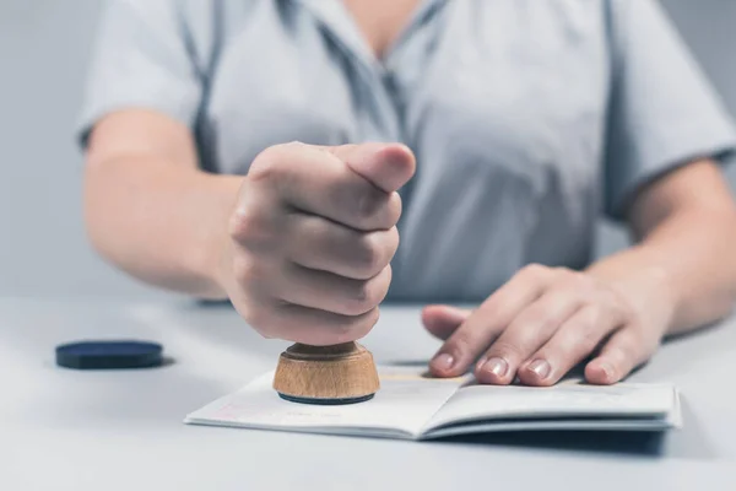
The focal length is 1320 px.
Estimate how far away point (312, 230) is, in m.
0.44
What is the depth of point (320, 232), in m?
0.44
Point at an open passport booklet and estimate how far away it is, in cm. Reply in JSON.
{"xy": [453, 406], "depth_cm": 47.1}
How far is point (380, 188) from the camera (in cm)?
43.6
